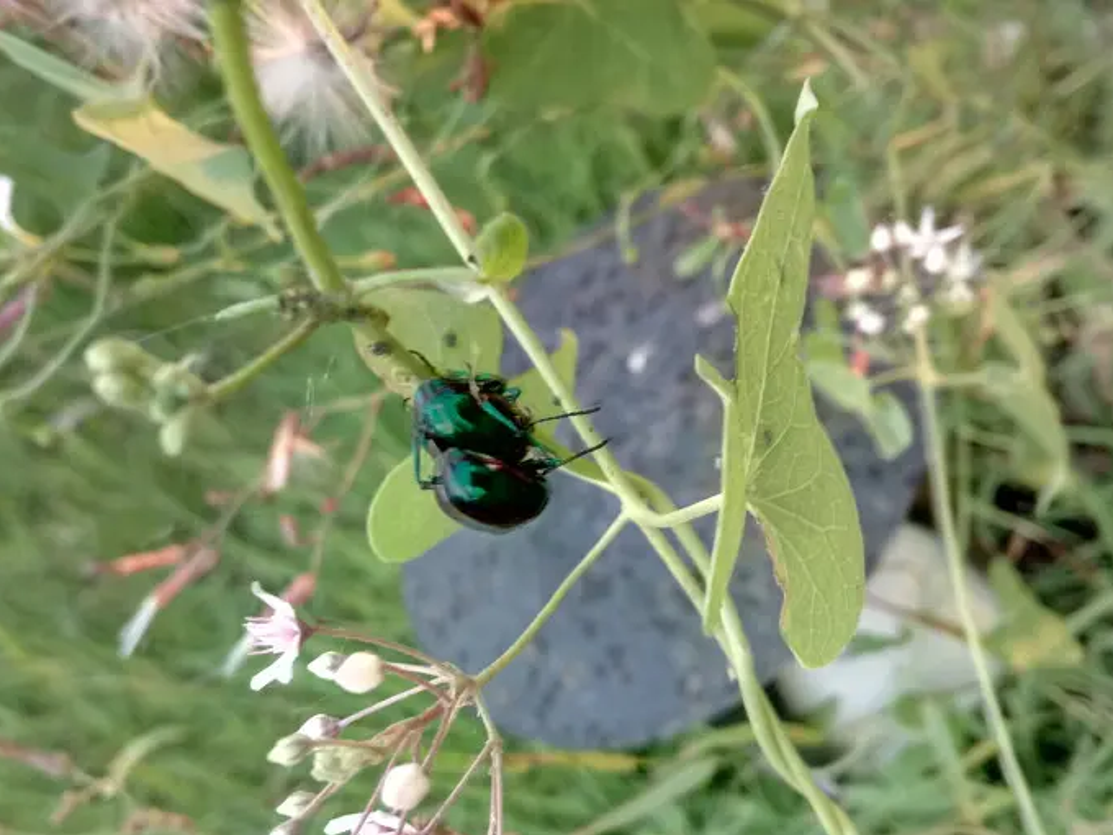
Give the range difference of the gray stone @ x=626, y=595 relative to the green leaf @ x=788, y=429. Use centimeters. No need to be exact.
Answer:
Around 11 centimetres, I think.
From the camera, how far is pixel x=491, y=12? Use centimeters. No need to be exact.
Answer:
Its depth is about 21 centimetres.
Is the green plant stem @ x=964, y=608 nearer to the camera than the mating beetle pair @ x=482, y=451, or the other way round?
Answer:
The mating beetle pair is in front.
Looking at this photo, what's the depth of pixel x=809, y=465? Use centimeters. No need to be exact.
Answer:
It's roughly 15 centimetres from the lens.
Where along the depth axis is the pink tinged flower @ x=275, y=639, counting from the camera? Use centimeters. No need to be exact.
Answer:
Somewhere near 15 centimetres.
